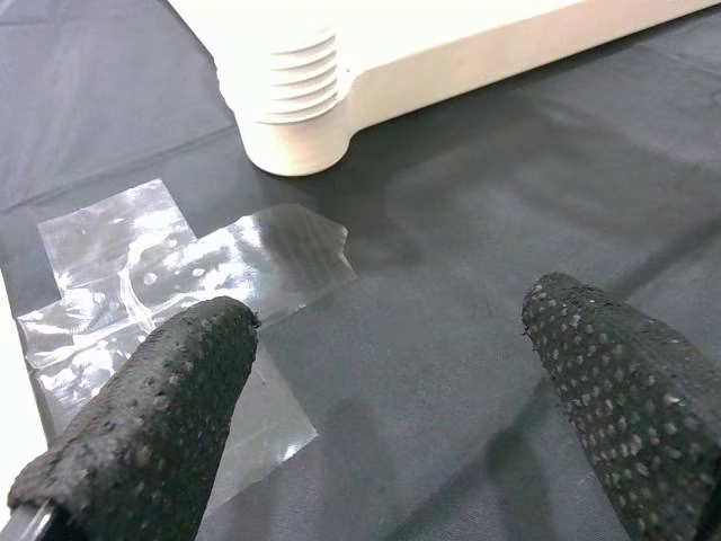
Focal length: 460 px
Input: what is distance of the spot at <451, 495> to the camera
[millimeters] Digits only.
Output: 148
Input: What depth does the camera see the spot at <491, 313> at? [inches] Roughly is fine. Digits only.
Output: 7
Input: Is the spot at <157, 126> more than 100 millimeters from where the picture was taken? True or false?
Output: True
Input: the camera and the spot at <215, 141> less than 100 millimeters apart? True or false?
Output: False
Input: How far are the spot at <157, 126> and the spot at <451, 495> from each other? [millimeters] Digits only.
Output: 257
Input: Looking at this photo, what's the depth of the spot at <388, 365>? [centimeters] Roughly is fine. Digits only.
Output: 18
